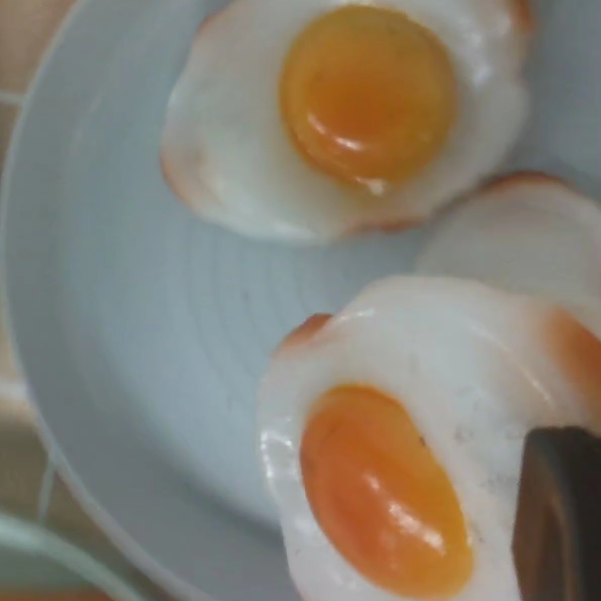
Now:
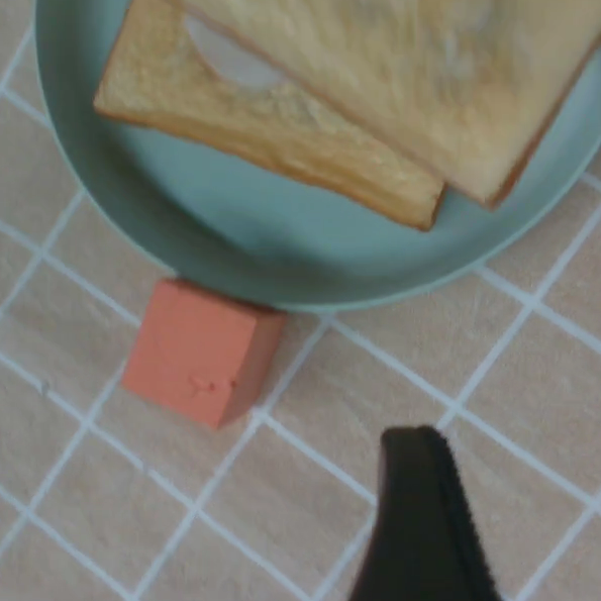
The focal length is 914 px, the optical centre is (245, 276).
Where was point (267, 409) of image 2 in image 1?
out of view
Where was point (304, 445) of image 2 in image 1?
out of view
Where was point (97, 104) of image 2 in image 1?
out of view
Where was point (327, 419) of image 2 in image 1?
out of view
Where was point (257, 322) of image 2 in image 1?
out of view
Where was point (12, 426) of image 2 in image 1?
out of view
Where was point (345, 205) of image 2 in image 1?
out of view
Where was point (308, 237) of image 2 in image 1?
out of view
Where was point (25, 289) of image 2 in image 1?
out of view
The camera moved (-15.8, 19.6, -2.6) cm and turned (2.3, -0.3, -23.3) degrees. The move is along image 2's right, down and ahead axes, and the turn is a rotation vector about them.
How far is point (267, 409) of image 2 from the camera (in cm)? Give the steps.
Match in image 1: out of view, so can't triangulate
Estimated depth ~ 29.9 cm
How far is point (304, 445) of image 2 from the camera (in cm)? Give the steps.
Match in image 1: out of view, so can't triangulate
Estimated depth ~ 29.6 cm
